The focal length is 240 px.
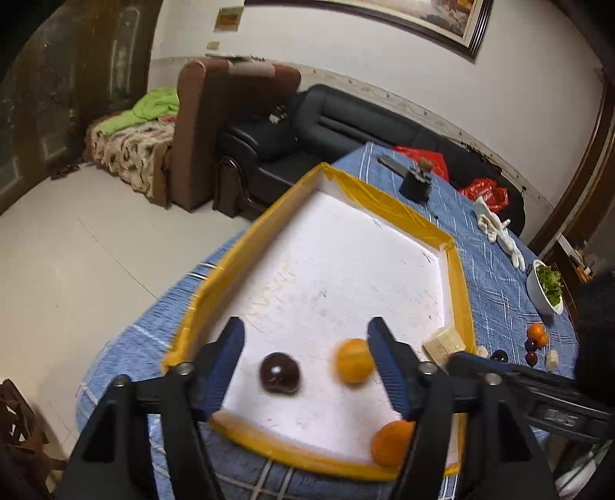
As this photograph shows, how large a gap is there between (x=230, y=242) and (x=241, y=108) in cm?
125.1

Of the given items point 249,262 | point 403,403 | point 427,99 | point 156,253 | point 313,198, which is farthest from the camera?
point 427,99

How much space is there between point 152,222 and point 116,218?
29.6cm

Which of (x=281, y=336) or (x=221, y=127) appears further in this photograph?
(x=221, y=127)

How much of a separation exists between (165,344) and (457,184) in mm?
1634

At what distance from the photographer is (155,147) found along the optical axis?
42.32 inches

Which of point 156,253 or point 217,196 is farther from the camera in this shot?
point 217,196

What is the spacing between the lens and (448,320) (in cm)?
23.4

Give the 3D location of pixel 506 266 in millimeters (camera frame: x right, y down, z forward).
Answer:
(466, 18, 405)

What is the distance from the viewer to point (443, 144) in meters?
1.229

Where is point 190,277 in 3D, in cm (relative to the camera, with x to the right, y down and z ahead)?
(-10.3, 1.6, 19.1)

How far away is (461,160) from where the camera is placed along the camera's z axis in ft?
3.974

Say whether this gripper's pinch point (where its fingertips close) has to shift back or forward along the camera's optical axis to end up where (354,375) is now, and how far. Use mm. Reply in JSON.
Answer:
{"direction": "forward", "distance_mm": 21}

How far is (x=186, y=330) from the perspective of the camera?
0.112 m

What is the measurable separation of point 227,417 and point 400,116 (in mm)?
1726

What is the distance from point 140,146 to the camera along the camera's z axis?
43.47 inches

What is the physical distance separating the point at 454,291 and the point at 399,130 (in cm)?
139.2

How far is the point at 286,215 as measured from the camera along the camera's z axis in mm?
255

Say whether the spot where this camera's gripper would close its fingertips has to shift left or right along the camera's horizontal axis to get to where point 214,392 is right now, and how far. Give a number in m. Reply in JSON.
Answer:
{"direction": "left", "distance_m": 0.035}

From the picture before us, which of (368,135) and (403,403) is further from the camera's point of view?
(368,135)

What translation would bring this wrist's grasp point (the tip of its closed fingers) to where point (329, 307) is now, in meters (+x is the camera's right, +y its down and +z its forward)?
(0.021, 0.008, 0.076)

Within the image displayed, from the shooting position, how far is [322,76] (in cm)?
140.6

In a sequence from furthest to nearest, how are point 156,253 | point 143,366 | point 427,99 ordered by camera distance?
point 427,99, point 156,253, point 143,366

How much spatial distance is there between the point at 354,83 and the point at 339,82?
0.387 feet

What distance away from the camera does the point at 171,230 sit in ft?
3.949

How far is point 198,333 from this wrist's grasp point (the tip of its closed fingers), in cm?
7.2

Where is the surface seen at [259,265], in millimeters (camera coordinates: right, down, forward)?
(-43, 6, 211)
